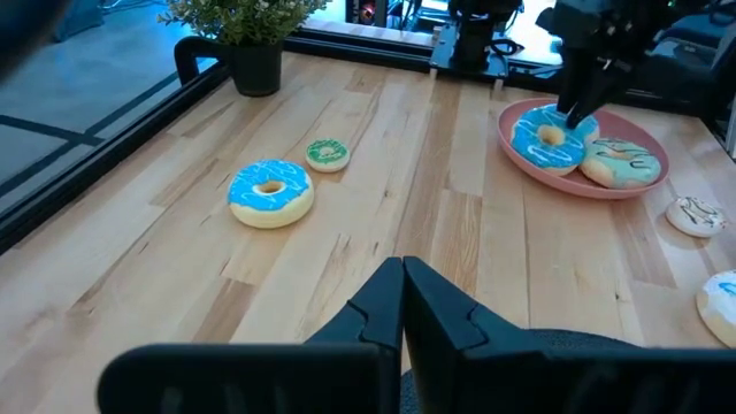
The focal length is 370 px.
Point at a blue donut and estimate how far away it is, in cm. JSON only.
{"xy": [269, 170], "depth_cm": 38.4}
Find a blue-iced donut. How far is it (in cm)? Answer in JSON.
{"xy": [550, 144], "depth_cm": 43.4}
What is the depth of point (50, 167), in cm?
180.0
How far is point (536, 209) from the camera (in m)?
0.409
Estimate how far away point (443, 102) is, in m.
0.577
